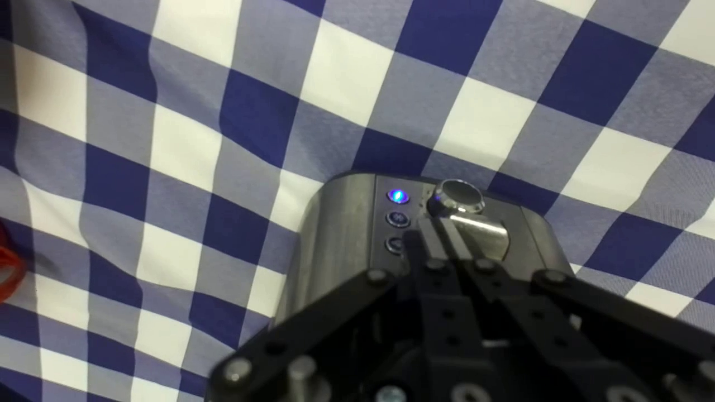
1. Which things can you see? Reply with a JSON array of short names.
["silver metal appliance", "glowing blue button", "dark round buttons", "round metal knob", "checked cloth", "red object at the left edge", "black gripper"]
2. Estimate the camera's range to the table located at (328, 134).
Roughly 24.6 cm.
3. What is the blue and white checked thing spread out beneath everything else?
It is a checked tablecloth.
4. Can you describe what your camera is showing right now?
Your black gripper is reaching over a silver appliance with a lit blue button, which sits on a blue and white checked cloth.
